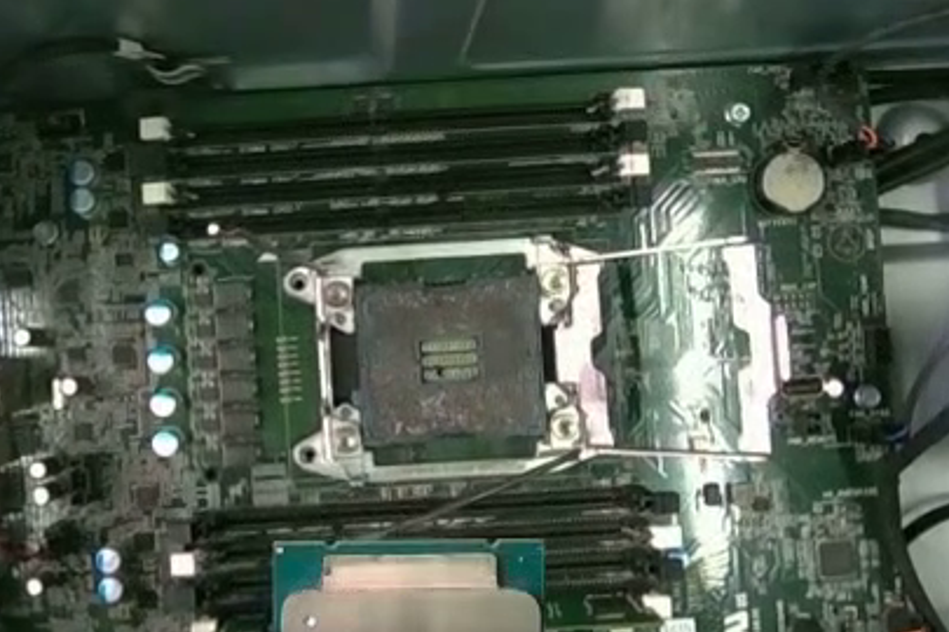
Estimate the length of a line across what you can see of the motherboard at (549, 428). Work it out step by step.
Actual size ≈ 28.1 cm
Endpoints: (19, 446), (888, 418)
Apparent size = √((888 − 19)² + (446 − 418)²) = 869 px
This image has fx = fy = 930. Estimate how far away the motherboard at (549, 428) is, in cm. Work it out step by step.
Distance from the camera = focal length × actual size ÷ apparent size = 930 × 28.1 ÷ 869 = 30.1 cm
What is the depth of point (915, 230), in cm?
31.6
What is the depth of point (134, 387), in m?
0.301
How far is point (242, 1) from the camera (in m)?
0.227
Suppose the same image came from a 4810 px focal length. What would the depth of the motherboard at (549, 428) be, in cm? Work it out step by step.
Distance from the camera = focal length × actual size ÷ apparent size = 4810 × 28.1 ÷ 869 = 155.5 cm
